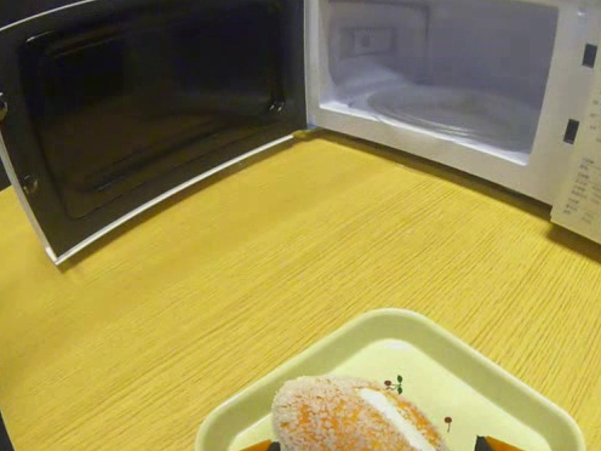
How far are the spot at pixel x=554, y=125 and the pale square plastic plate near x=514, y=414 from each other? Roughly is fine.
=> 0.25 m
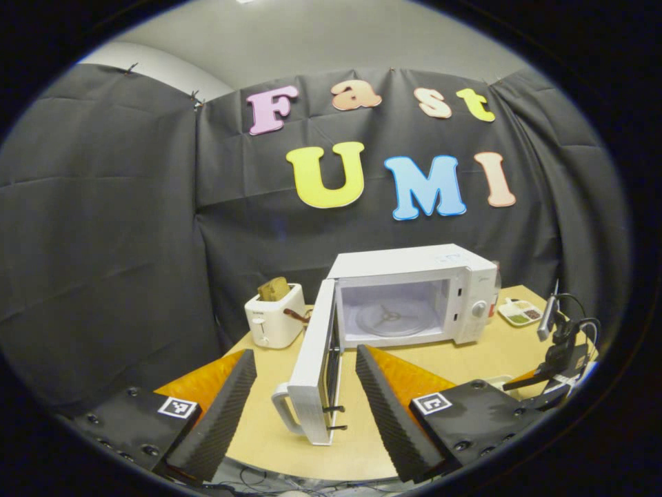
How far are the spot at pixel x=453, y=379 and the white toaster near x=273, y=321 from each other? Roughly is fine.
=> 0.53 m
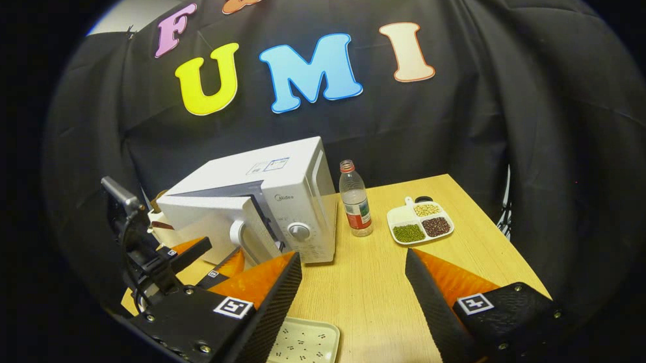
How far are the microwave near x=284, y=183 and the spot at pixel x=518, y=146 from each other? Roughly is fine.
=> 0.75 m
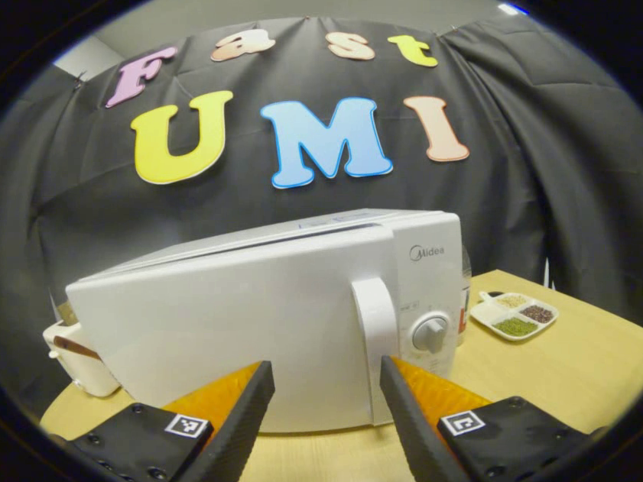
How far are the spot at pixel x=179, y=98 and the white handle near x=375, y=342 from each other? Roughly is fine.
=> 0.93 m
